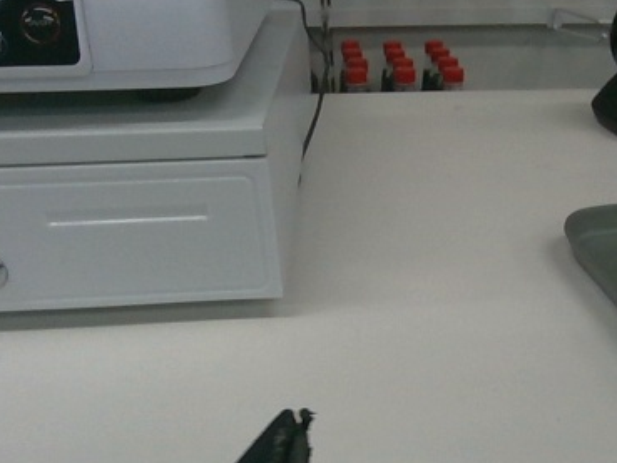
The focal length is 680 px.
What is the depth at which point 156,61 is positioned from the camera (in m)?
0.324

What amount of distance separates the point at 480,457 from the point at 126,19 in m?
0.247

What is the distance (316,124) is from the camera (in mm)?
692

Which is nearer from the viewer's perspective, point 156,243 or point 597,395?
point 597,395

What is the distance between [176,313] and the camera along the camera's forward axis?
39.5 centimetres

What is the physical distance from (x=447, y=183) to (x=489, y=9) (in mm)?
770

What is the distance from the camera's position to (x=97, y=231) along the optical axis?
14.05 inches

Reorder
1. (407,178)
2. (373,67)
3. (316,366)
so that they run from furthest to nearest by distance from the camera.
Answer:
(373,67)
(407,178)
(316,366)

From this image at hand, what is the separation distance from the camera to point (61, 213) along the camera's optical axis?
35.3 centimetres

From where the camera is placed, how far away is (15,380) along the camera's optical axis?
35.1 centimetres

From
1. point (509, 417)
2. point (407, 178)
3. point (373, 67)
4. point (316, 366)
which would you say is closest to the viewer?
point (509, 417)

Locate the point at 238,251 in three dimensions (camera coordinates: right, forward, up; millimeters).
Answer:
(-36, 361, -11)

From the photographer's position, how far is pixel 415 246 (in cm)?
44.9

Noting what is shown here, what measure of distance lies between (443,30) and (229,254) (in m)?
0.979

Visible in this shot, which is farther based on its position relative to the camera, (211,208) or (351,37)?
(351,37)

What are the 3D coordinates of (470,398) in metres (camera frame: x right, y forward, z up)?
(0.076, 0.309, -0.079)

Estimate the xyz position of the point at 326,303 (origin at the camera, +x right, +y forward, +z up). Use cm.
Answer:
(1.1, 39.4, -4.2)

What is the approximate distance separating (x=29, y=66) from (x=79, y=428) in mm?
164

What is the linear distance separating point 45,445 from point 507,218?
12.82 inches

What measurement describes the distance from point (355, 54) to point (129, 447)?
0.922 m

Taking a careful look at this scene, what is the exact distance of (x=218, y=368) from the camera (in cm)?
34.6

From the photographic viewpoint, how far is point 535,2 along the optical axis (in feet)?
3.862

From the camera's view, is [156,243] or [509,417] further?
[156,243]
